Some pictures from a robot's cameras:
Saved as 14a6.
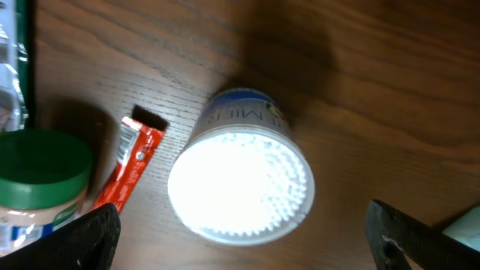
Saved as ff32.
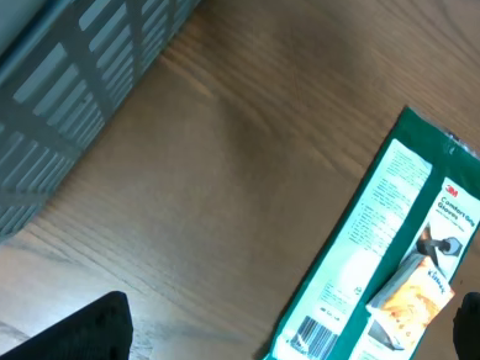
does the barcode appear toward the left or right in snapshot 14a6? left
